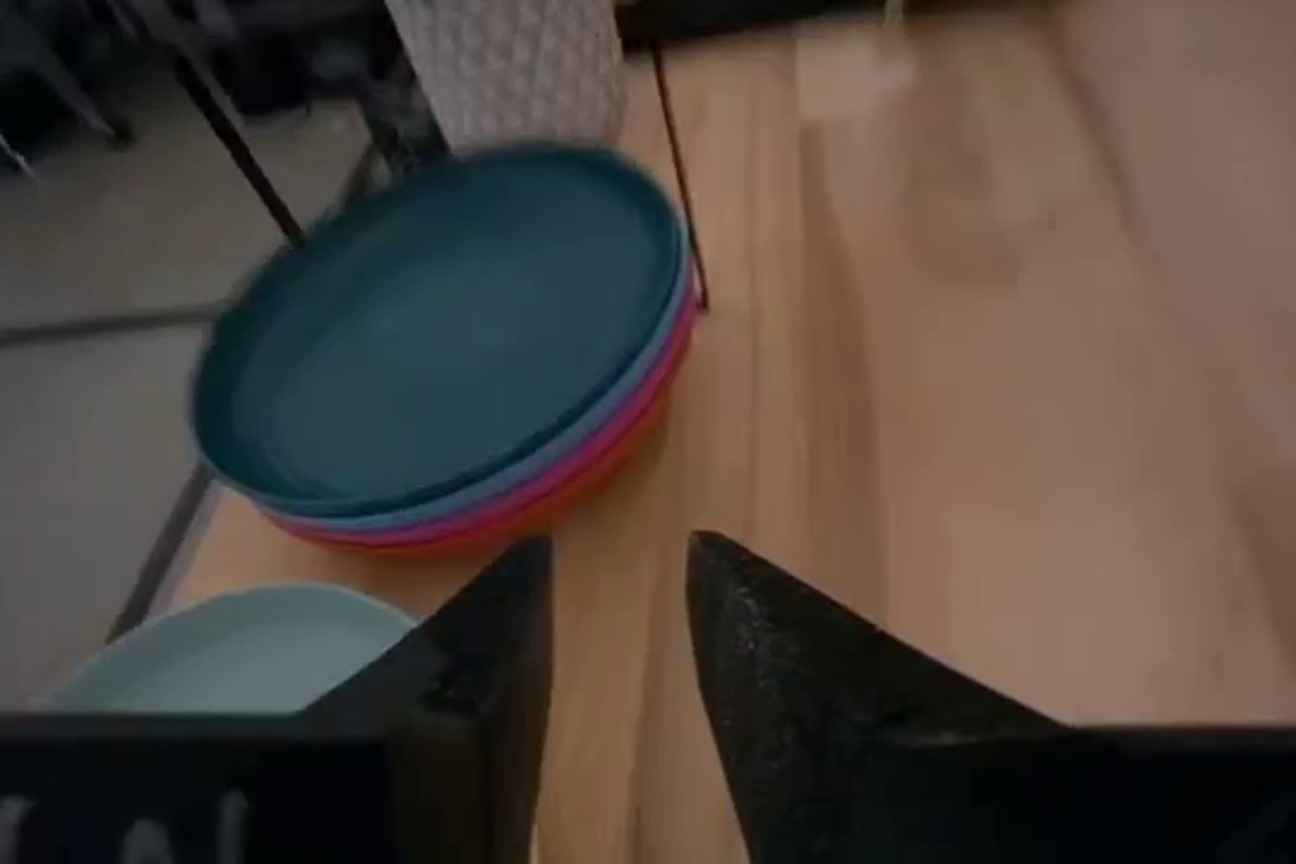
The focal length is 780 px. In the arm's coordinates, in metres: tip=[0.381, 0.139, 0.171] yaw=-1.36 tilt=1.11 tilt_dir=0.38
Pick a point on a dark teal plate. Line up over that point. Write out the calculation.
Dark teal plate: pixel (440, 325)
Going straight down, the gripper lands: below the picture
Error right in the picture ~ -0.093 m
Error up in the picture ~ 0.191 m
Picture right, in the arm's axes = (cos(yaw), sin(yaw)) = (cos(-1.36), sin(-1.36)) = (0.209, -0.978)
Picture up, in the arm's axes = (-sin(yaw), cos(yaw)) = (0.978, 0.209)
Move = error right * picture right + error up * picture up = -0.093 * (0.209, -0.978) + 0.191 * (0.978, 0.209) = (0.167, 0.131) m
Goal = tip + move = (0.381, 0.139) + (0.167, 0.131) = (0.548, 0.270) m
Distance to move = sqrt(0.167**2 + 0.131**2) = 0.212 m
Lined up already (within 0.02 m)? 0.212 >= 0.02, so no
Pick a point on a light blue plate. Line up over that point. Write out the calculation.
Light blue plate: pixel (224, 654)
Going straight down, the gripper lands: below the picture
Error right in the picture ~ -0.160 m
Error up in the picture ~ 0.060 m
Picture right, in the arm's axes = (cos(yaw), sin(yaw)) = (cos(-1.36), sin(-1.36)) = (0.209, -0.978)
Picture up, in the arm's axes = (-sin(yaw), cos(yaw)) = (0.978, 0.209)
Move = error right * picture right + error up * picture up = -0.160 * (0.209, -0.978) + 0.060 * (0.978, 0.209) = (0.025, 0.169) m
Goal = tip + move = (0.381, 0.139) + (0.025, 0.169) = (0.406, 0.308) m
Distance to move = sqrt(0.025**2 + 0.169**2) = 0.171 m
Lined up already (within 0.02 m)? 0.171 >= 0.02, so no
